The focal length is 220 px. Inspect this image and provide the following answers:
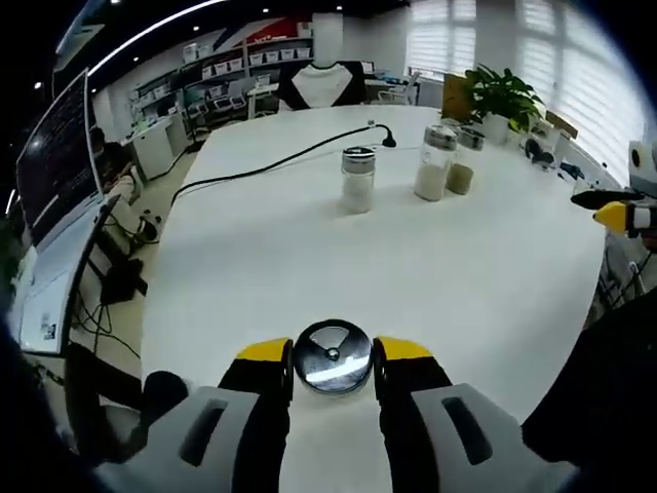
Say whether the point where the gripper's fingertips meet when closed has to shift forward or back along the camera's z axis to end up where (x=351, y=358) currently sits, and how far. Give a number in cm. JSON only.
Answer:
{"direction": "back", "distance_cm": 3.1}

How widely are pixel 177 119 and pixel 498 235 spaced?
13.758ft

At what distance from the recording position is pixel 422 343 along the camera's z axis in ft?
0.603

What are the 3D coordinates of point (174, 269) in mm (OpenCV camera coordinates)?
(-234, 36, 248)

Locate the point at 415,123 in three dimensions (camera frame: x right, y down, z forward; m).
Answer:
(0.310, -0.470, 0.708)

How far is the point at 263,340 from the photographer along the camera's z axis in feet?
0.623

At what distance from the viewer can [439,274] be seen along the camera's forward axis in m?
0.239

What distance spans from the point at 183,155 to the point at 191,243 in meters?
3.722

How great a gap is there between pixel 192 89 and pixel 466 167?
12.169 feet

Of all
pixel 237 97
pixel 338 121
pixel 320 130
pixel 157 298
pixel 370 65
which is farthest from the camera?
pixel 237 97

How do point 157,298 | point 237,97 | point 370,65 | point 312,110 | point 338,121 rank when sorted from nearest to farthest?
point 157,298
point 338,121
point 312,110
point 370,65
point 237,97

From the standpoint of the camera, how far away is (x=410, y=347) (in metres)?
0.089

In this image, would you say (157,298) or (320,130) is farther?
(320,130)

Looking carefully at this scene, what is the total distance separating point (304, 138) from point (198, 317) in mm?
537

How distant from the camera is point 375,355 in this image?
9.3 cm

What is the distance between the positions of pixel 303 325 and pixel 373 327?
69 mm

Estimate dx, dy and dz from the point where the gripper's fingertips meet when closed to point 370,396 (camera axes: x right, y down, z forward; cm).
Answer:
(3.2, 8.2, 2.8)

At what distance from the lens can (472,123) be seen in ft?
2.640

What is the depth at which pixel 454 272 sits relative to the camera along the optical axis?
240 mm

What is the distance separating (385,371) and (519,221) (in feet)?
1.402

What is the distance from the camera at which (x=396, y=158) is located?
18.00 inches

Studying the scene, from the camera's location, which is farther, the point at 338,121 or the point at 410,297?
the point at 338,121

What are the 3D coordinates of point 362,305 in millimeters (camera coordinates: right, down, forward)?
(28, 63, 217)

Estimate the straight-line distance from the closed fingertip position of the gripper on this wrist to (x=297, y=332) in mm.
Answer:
89

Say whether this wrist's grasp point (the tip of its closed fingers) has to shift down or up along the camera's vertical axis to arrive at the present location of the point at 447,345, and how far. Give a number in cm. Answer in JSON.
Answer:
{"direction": "down", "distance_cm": 5.1}

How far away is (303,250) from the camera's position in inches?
10.66

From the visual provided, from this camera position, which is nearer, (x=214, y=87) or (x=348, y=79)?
(x=348, y=79)
